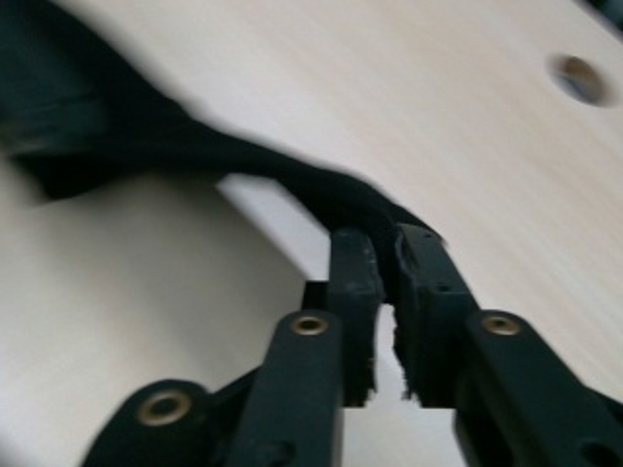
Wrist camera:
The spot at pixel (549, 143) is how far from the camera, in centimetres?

25 cm, roughly.

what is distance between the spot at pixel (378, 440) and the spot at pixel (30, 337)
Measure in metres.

roughly 0.13 m

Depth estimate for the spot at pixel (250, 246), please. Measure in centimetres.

Somewhere near 19 cm.

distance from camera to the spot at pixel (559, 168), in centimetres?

About 24 cm.

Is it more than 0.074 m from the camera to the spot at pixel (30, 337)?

yes

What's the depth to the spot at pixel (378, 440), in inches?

Roughly 6 in.

